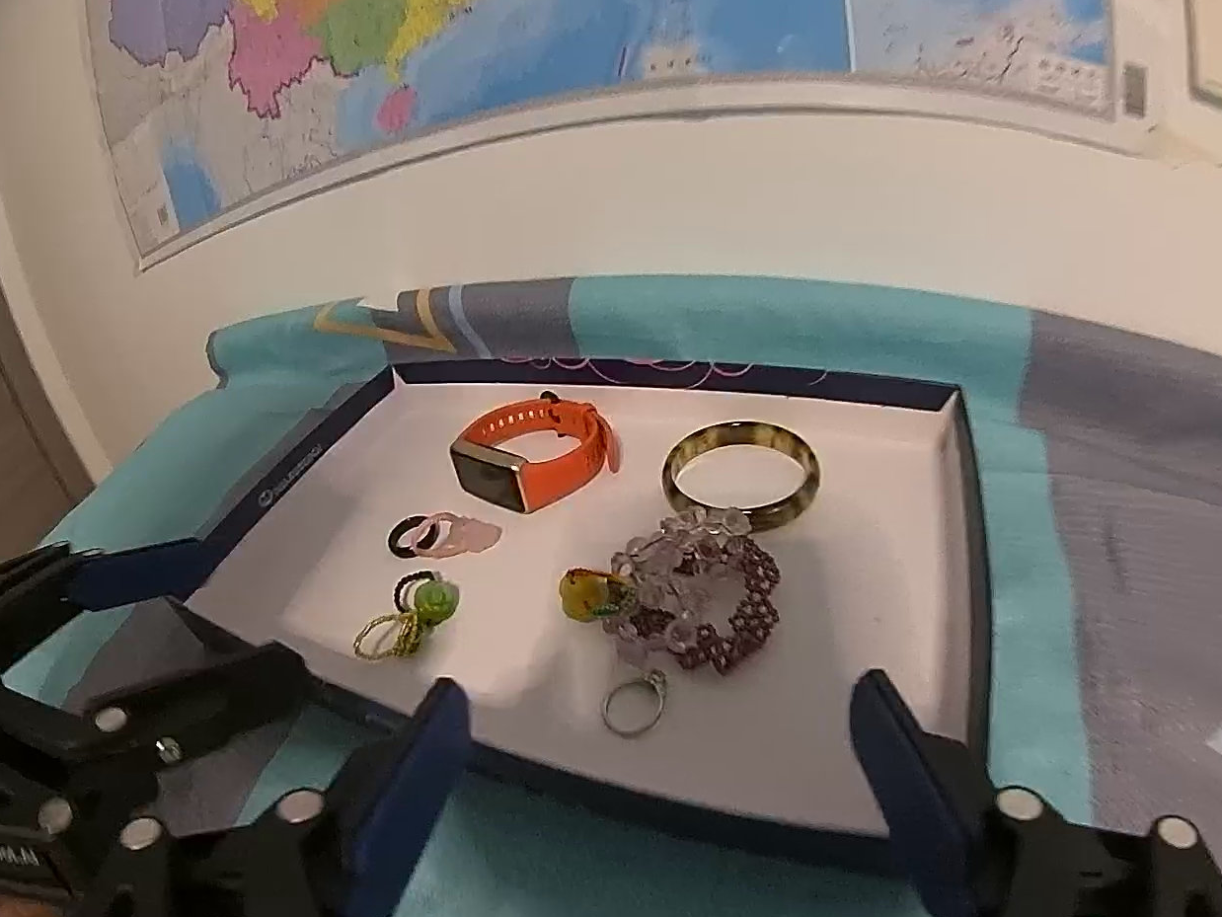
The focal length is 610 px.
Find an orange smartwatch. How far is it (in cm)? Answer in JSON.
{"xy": [501, 477], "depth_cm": 23.3}
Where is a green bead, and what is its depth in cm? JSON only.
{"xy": [435, 602], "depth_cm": 20.1}
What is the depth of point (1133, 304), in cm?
22.7
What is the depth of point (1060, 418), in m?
0.261
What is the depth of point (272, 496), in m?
0.249
